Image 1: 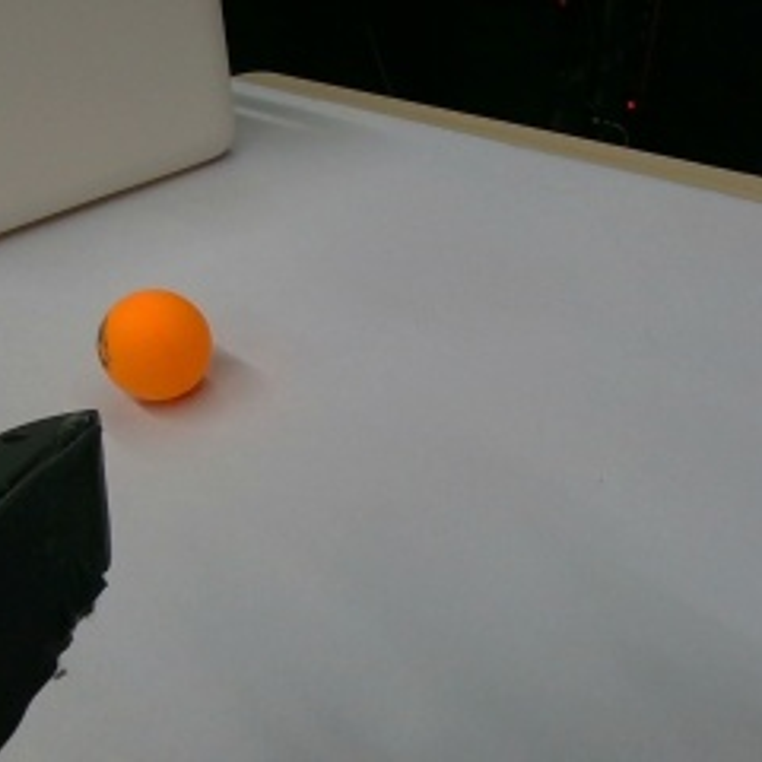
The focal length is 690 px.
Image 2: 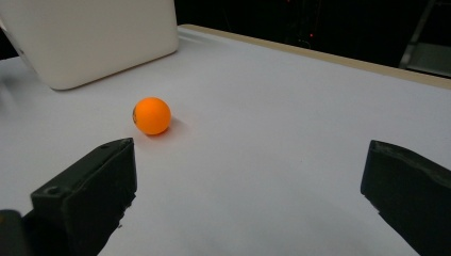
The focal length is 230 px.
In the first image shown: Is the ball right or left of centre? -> left
